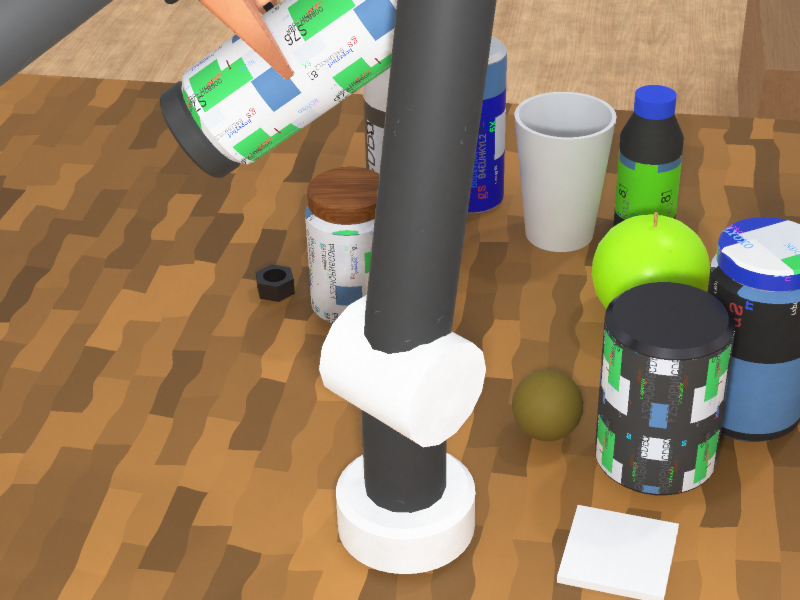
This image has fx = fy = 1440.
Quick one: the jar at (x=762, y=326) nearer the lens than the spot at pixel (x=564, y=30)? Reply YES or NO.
YES
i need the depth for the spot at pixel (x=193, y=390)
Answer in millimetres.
955 millimetres
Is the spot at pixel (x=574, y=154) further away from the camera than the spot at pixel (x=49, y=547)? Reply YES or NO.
YES
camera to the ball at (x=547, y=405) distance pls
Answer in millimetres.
878 millimetres
